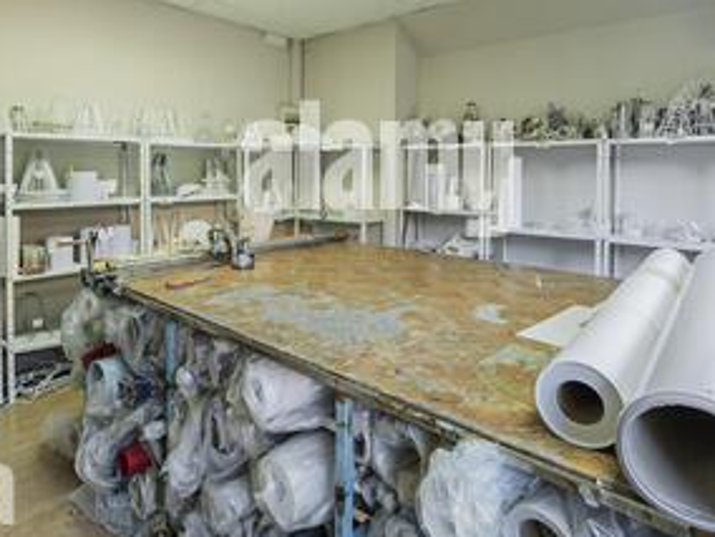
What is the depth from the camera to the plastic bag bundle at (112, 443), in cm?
161.9
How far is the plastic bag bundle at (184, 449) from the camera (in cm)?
143.6
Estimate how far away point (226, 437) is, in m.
1.396
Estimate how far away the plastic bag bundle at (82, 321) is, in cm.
191.7
